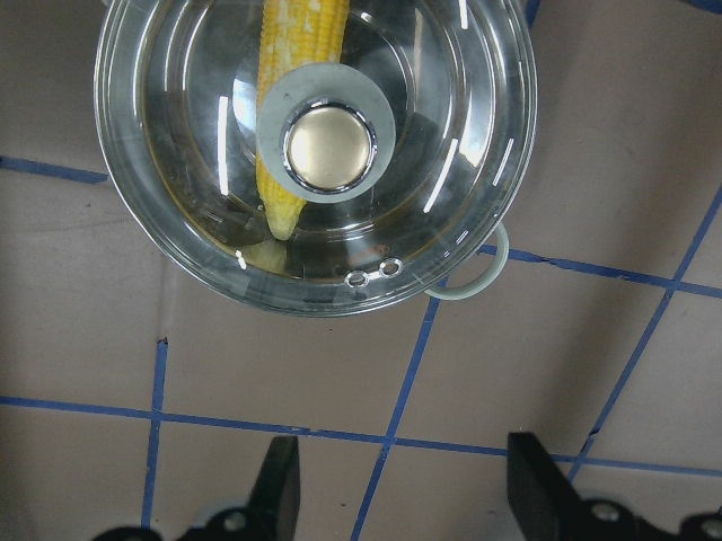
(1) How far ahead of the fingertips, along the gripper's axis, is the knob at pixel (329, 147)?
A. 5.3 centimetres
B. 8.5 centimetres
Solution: B.
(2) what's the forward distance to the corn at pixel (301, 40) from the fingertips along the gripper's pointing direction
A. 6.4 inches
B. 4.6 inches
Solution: A.
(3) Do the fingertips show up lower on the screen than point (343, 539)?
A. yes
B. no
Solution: B.
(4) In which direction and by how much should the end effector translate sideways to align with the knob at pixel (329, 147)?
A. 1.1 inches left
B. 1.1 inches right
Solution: A.
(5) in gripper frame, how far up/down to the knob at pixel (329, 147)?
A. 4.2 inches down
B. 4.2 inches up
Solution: B.
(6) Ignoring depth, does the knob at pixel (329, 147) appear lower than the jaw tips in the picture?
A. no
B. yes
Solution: A.
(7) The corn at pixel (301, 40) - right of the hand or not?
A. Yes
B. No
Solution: B.
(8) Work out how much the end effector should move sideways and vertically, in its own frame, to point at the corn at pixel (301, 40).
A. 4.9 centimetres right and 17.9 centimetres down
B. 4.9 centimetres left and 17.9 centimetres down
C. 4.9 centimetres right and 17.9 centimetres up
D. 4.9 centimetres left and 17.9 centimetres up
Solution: D.
